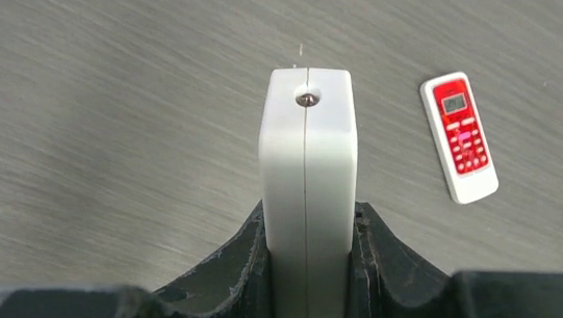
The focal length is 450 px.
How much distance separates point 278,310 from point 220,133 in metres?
0.31

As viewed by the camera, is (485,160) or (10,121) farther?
(485,160)

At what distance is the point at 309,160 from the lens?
0.290 ft

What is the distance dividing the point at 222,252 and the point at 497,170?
0.45 metres

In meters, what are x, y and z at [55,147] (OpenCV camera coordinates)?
(-0.182, -0.010, 0.383)

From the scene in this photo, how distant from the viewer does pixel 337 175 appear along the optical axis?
89 mm

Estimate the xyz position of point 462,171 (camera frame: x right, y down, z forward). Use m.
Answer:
(0.186, 0.013, 0.446)

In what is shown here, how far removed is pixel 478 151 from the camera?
1.477 ft

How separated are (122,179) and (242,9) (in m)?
0.19

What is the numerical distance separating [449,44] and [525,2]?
0.12 metres

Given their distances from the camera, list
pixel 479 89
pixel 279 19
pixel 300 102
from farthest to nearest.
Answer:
1. pixel 479 89
2. pixel 279 19
3. pixel 300 102

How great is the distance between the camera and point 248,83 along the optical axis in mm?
419

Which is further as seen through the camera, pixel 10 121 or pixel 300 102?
pixel 10 121

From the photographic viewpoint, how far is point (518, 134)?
48.3cm

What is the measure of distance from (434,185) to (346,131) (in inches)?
15.64

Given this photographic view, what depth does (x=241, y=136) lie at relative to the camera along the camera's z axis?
16.37 inches

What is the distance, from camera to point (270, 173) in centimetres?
9.1

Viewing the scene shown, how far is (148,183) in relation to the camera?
39.7 centimetres

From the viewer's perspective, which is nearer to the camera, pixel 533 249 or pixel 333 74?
pixel 333 74

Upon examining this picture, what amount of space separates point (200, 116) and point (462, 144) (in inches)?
10.30

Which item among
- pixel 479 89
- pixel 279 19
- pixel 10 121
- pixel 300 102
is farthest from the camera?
pixel 479 89

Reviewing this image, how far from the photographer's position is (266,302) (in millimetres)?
102

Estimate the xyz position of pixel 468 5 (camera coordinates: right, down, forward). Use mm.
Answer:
(207, -170, 475)
